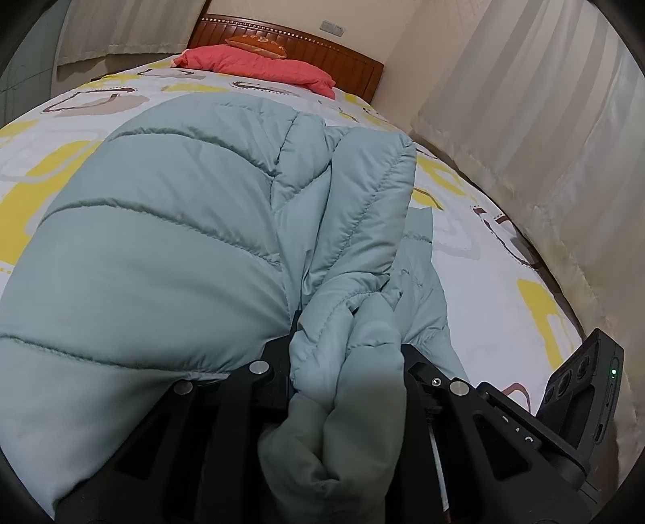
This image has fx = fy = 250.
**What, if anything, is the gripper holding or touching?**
A pale blue-green quilted padded item

**Checking: how far is the bed seen at (503,258) from my camera right now?**
38.9 centimeters

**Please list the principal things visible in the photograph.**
Bed, headboard, pillows, patterned bedding, curtains, padded item, black gripper

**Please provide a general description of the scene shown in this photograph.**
The photograph shows a bedroom viewed from close behind a black gripper, with a pale, quilted padded item filling much of the foreground. Behind it is a bed with a wooden headboard, patterned white bedding and red and orange cushions or pillows. Light-coloured curtains hang on both sides of the room.

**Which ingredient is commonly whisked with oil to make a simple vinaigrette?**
Vinegar

